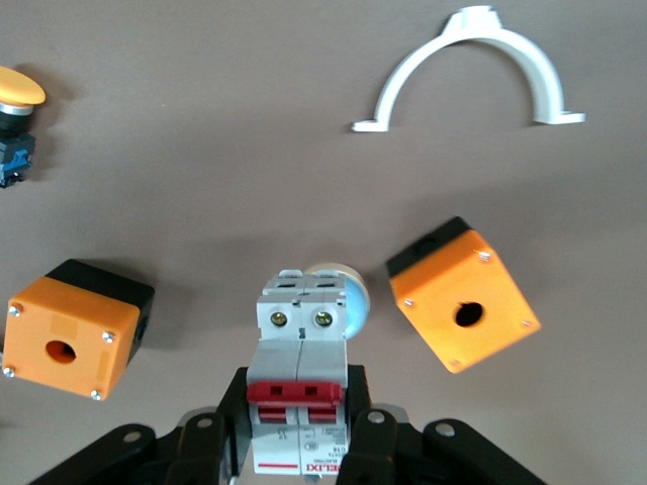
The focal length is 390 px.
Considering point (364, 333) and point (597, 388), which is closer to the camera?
point (364, 333)

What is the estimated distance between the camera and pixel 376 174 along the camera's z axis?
0.965ft

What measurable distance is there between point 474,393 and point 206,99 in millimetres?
354

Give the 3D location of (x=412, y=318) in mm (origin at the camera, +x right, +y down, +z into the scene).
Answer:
(60, 51, 270)

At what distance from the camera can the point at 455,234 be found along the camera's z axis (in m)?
0.288

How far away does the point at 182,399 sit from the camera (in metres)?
0.385

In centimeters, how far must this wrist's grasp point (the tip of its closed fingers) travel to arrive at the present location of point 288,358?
2.4

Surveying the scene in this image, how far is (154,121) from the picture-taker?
0.920ft

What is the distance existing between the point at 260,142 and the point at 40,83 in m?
0.156

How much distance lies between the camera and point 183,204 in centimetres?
30.5

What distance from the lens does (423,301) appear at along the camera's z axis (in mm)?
264

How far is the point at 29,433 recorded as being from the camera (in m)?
0.407

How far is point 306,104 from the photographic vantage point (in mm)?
275

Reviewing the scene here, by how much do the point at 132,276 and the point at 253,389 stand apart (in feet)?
0.787

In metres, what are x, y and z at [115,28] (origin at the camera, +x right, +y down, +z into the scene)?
(-0.139, -0.143, 0.257)

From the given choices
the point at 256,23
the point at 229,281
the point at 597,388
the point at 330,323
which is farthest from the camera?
the point at 597,388

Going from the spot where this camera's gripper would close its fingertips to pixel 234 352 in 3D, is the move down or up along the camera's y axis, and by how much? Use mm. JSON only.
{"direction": "down", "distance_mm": 40}

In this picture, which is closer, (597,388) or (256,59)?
(256,59)

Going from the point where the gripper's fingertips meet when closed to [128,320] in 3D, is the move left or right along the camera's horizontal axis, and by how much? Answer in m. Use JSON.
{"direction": "left", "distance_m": 0.137}

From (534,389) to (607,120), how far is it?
0.251 m

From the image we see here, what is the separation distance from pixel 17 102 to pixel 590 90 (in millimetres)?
388

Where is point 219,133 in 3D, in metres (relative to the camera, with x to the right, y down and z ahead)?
(-0.077, -0.080, 0.283)

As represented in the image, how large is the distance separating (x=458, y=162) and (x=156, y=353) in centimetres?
31.2

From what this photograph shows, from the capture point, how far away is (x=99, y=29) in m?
0.257

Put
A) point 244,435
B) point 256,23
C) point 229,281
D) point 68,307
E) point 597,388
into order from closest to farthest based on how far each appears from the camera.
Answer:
point 244,435 < point 256,23 < point 68,307 < point 229,281 < point 597,388

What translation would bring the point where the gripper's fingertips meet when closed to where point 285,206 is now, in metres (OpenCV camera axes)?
(-0.020, -0.089, 0.141)
